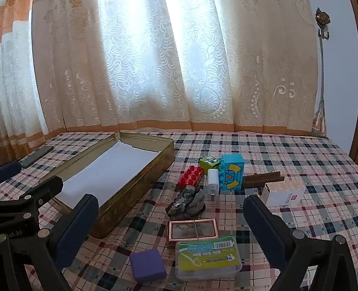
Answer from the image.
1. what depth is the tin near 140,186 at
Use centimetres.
31.1
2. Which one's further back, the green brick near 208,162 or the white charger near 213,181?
green brick
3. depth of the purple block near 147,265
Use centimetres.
17.5
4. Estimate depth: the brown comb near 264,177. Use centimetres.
32.5
